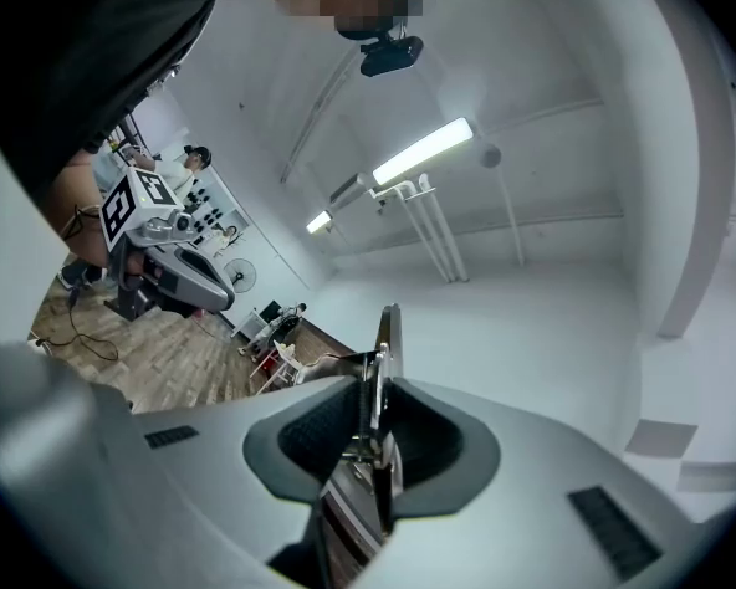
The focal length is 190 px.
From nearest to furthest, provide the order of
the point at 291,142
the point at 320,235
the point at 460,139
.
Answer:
the point at 460,139 < the point at 291,142 < the point at 320,235

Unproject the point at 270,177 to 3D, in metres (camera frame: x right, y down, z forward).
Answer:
(-2.659, -3.128, 4.198)

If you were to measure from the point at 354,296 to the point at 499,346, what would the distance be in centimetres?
277.0

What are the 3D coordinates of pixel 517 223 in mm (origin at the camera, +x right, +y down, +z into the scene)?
(1524, -718, 1506)

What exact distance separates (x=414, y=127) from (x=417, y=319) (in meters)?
2.317

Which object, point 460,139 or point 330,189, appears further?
point 330,189

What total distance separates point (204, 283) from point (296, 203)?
18.319ft

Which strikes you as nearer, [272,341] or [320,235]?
[272,341]

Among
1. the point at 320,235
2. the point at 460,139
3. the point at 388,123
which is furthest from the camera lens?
the point at 320,235

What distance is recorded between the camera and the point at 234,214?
4.154 meters

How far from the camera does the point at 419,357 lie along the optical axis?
1765mm

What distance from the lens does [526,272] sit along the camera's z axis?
1.621m

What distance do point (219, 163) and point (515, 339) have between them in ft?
21.215

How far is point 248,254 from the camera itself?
4.216 metres

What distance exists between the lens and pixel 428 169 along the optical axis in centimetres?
189.0

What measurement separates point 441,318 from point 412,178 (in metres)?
1.655

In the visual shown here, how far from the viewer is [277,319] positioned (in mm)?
3326

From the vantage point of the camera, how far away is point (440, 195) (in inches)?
81.18

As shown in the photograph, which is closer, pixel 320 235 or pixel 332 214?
pixel 332 214

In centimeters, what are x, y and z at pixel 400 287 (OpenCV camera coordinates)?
(52.6, -10.7, 294.3)

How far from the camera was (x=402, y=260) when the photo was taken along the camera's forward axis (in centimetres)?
323.7

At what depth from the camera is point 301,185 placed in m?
4.037

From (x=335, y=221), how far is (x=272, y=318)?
2.584 meters
